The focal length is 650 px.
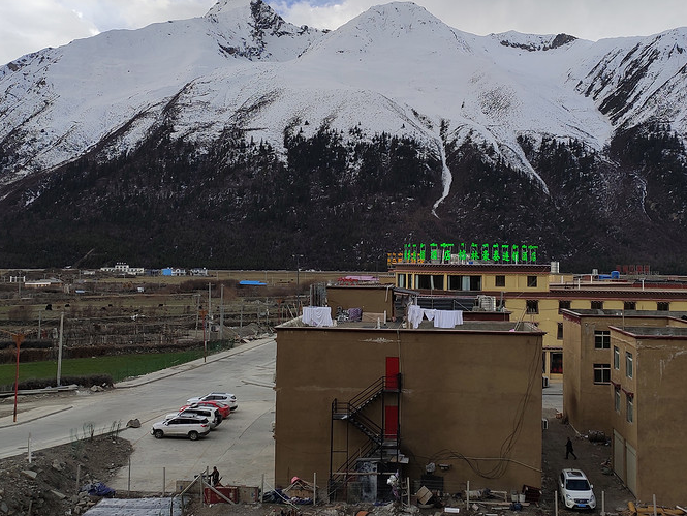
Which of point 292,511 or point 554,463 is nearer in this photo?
point 292,511

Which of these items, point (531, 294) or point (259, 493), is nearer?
point (259, 493)

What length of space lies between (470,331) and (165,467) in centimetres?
1568

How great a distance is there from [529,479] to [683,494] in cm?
566

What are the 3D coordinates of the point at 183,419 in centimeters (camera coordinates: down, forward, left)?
(883, 3660, 874)

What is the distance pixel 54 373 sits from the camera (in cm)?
5644

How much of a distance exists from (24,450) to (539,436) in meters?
23.4

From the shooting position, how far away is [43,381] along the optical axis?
167ft

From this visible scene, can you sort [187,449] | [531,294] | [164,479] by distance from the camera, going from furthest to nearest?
[531,294] > [187,449] > [164,479]

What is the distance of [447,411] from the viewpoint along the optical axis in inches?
1031

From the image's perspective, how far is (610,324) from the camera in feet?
115

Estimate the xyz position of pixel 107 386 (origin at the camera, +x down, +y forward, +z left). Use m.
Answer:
(9.62, 50.31, 17.68)

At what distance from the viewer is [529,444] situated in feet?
84.4

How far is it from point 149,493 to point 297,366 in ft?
26.3

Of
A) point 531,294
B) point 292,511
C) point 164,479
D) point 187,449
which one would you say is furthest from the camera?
point 531,294

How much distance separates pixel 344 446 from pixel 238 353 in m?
44.6

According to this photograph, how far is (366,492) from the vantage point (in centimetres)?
2528

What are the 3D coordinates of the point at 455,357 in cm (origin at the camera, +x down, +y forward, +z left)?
(401, 2627, -454)

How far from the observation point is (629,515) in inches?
932

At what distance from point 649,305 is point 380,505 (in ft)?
114

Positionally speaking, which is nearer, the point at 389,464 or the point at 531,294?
the point at 389,464

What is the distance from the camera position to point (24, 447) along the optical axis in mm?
32328

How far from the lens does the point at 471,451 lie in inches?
1021
